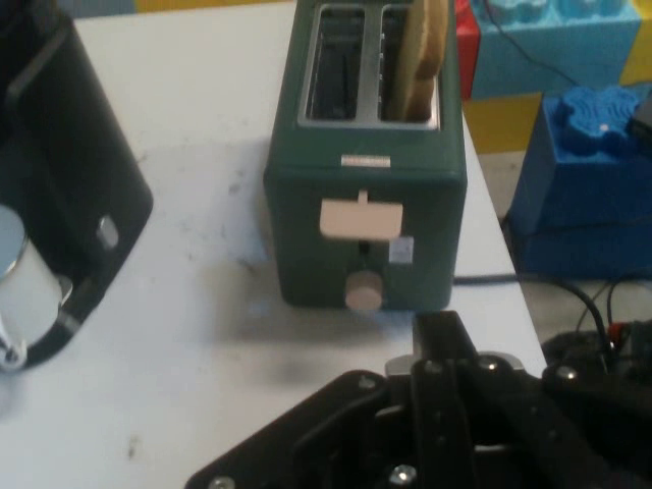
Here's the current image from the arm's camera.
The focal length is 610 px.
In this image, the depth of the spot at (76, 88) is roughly 45.0cm.
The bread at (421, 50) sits 38.6cm from the camera.
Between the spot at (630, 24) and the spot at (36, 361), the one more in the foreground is the spot at (36, 361).
